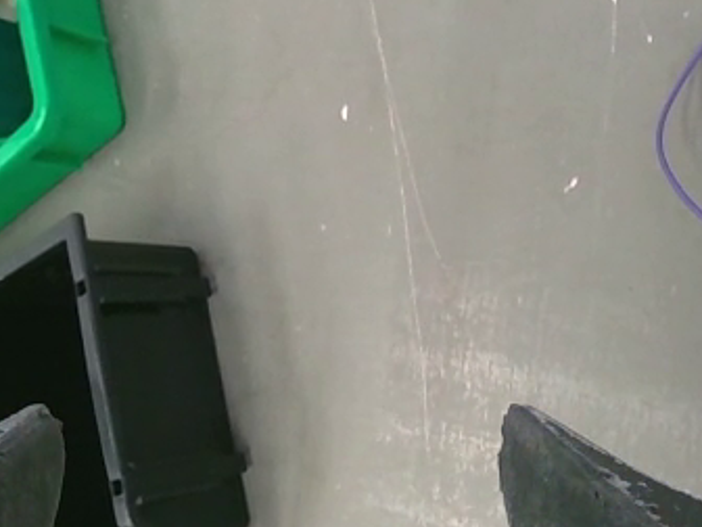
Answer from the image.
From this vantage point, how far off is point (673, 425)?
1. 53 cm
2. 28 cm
2
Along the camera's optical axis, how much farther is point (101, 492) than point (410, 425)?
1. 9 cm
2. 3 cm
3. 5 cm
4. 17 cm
1
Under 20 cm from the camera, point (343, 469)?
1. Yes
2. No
2
